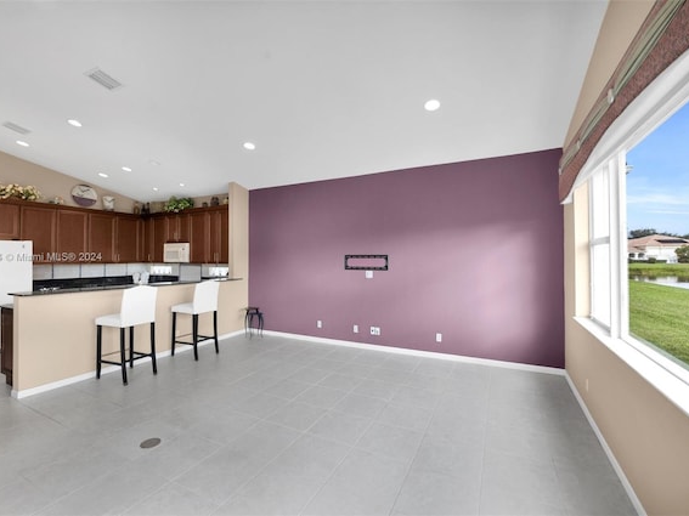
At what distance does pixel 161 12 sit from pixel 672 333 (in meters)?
3.89

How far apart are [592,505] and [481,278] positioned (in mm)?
2537

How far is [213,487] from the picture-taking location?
71.4 inches

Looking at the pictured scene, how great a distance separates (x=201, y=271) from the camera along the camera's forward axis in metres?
6.29

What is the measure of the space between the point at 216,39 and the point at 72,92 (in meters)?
2.05

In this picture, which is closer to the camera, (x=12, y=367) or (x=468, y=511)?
(x=468, y=511)

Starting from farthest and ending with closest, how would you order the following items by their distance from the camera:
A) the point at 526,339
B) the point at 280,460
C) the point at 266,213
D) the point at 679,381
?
the point at 266,213 → the point at 526,339 → the point at 280,460 → the point at 679,381

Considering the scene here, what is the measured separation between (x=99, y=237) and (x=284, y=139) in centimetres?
465

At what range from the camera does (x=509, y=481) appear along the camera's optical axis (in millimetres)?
1910

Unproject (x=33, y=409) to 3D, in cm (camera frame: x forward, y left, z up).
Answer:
(271, 284, -138)

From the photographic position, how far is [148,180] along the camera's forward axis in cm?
558

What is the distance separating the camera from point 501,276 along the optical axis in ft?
12.7

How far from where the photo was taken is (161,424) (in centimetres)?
249

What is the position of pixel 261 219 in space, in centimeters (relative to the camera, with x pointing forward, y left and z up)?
(565, 154, 72)

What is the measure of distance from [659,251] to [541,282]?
6.50ft

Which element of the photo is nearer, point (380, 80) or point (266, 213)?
point (380, 80)

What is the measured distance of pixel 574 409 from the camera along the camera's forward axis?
110 inches

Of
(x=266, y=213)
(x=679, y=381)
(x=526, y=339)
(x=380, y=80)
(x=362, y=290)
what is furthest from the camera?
(x=266, y=213)

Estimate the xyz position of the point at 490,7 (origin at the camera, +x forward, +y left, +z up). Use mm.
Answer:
(2124, -989, 1704)

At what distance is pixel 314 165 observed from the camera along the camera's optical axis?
4.57 meters

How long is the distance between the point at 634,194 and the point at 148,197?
7636 mm

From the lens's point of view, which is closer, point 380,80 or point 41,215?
point 380,80

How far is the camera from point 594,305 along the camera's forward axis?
297 centimetres
